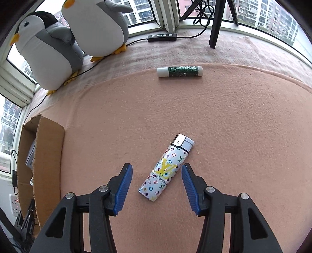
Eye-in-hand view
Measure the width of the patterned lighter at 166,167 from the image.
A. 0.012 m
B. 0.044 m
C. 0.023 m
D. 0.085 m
C
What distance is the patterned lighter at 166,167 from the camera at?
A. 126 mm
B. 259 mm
A
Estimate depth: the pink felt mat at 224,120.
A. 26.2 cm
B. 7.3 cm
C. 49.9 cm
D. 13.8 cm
D
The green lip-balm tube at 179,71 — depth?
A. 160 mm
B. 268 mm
A
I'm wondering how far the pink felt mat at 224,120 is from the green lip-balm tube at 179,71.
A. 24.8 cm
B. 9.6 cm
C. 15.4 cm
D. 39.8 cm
B
